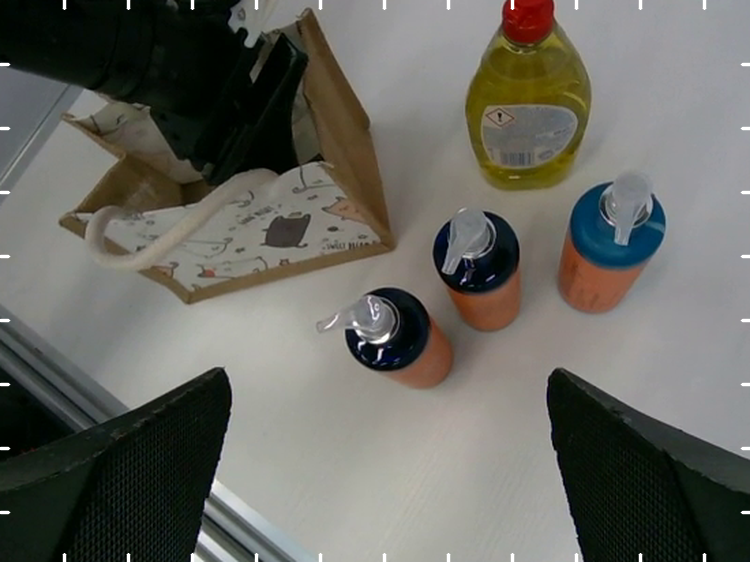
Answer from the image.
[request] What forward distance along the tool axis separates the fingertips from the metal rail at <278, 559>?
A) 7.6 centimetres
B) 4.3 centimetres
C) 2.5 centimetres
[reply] B
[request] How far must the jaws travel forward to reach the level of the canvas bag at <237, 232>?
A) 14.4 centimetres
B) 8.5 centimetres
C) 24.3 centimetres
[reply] C
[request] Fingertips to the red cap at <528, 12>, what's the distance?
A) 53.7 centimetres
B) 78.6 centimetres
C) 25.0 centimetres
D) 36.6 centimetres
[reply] C
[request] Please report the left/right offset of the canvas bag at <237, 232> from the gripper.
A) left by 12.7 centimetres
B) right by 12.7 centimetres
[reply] A
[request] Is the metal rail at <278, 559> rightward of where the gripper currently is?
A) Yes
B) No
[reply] B
